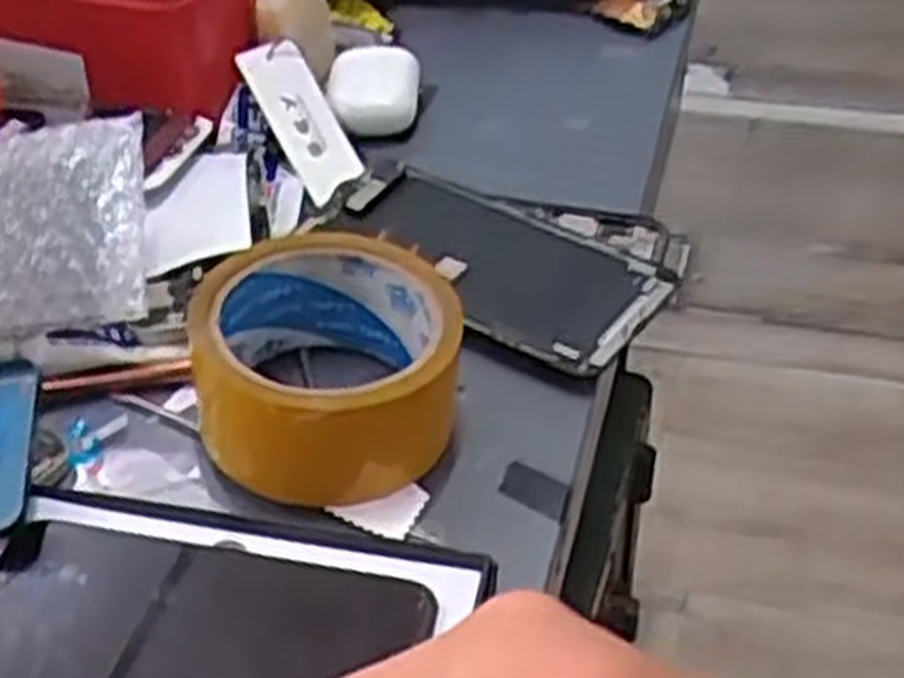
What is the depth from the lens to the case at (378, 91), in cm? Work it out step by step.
Edge pixels: (324, 90), (420, 90)
True size parallel to the image plane ≈ 4.7 cm
Size in pixels = 420 − 324 = 96 px
Focal length ≈ 1260 px
Depth = focal length × true size / size in pixels = 1260 × 4.7 / 96 = 61.7 cm
